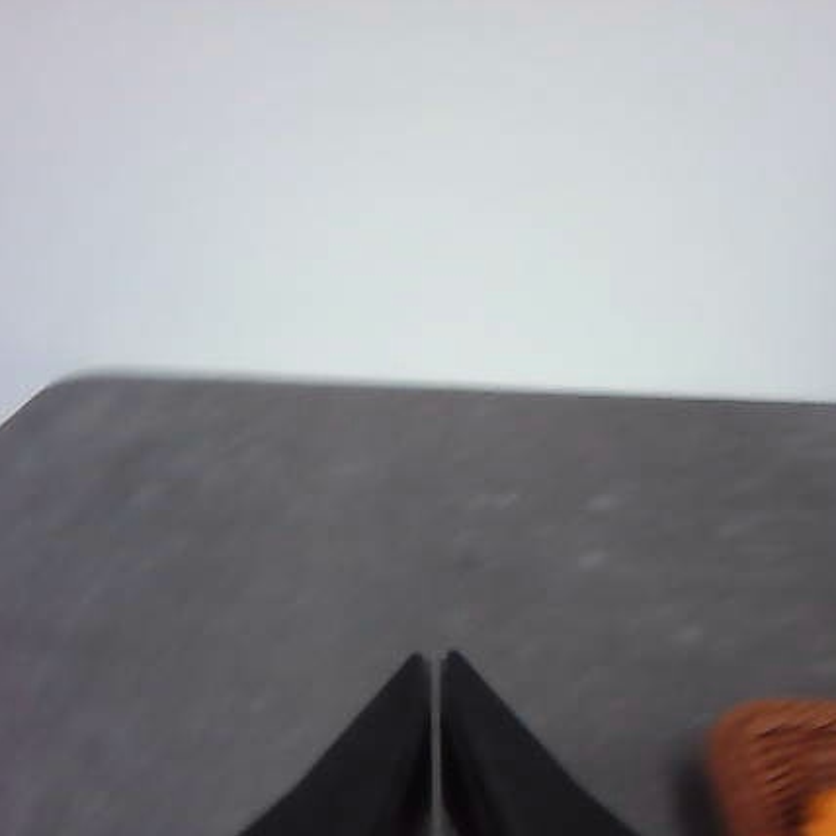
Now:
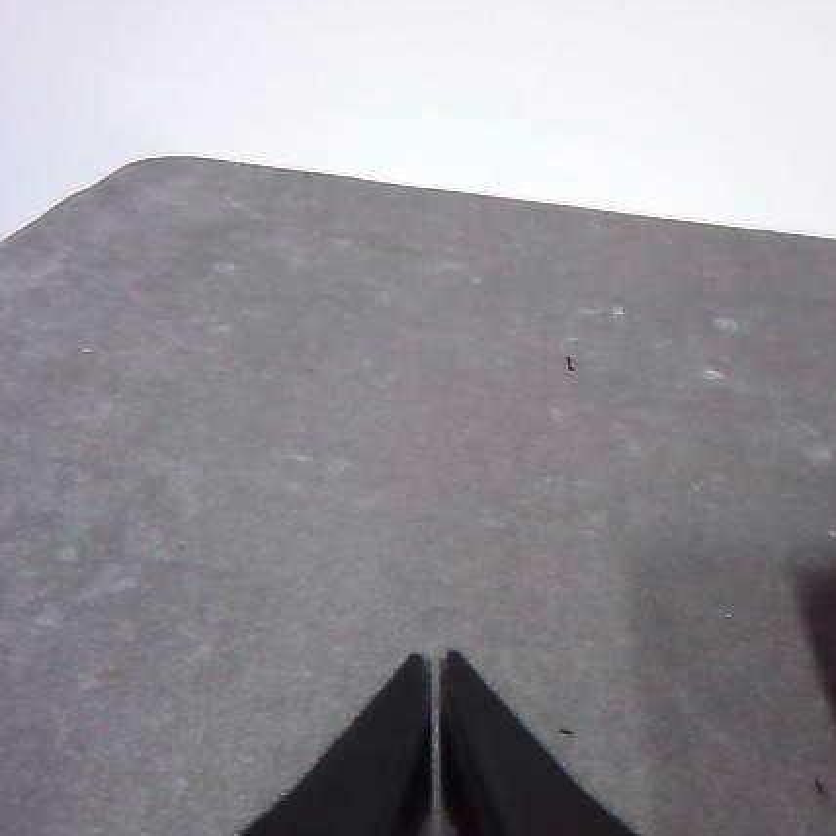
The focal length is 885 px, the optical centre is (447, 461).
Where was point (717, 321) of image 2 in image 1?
[594, 500]
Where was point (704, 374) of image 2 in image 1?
[584, 560]
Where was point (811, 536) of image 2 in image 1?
[681, 723]
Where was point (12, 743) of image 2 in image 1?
out of view
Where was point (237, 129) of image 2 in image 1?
[148, 343]
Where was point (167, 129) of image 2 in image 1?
[81, 348]
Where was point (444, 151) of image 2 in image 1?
[342, 349]
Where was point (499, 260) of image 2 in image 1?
[398, 456]
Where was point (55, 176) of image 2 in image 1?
out of view
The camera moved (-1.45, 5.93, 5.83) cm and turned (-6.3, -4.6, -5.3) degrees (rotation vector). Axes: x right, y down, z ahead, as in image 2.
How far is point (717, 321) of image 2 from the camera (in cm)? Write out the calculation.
Same point in image 1: (594, 500)
Lens distortion: small
Without the rotation = (594, 500) rotated by (6.3, 4.6, 5.3) degrees = (668, 419)
Parallax in y = 419 - 321 = 98 px
Pixels from centre = 419 - 461 = -42 px
Depth = (focal length * move down - pixels from centre * move ahead) / parallax = (885 * 5.93 - (-42) * 5.83) / 98 = (5248.05 - (-244.86)) / 98 = 5492.91 / 98 = 56.1 cm
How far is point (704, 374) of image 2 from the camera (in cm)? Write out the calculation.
Same point in image 1: (584, 560)
Lens distortion: small
Without the rotation = (584, 560) rotated by (6.3, 4.6, 5.3) degrees = (651, 479)
Parallax in y = 479 - 374 = 105 px
Pixels from centre = 479 - 461 = 18 px
Depth = (focal length * move down - pixels from centre * move ahead) / parallax = (885 * 5.93 - 18 * 5.83) / 105 = (5248.05 - 104.94) / 105 = 5143.11 / 105 = 49.0 cm
